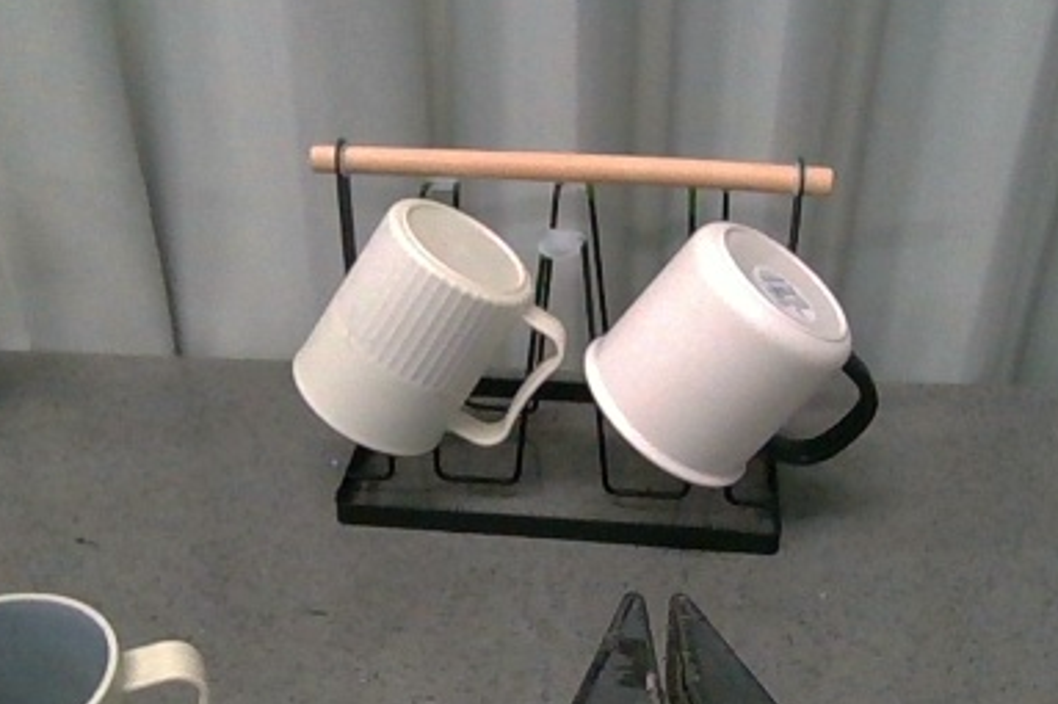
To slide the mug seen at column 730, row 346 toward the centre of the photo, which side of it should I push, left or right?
Right.
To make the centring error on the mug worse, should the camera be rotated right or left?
Left.
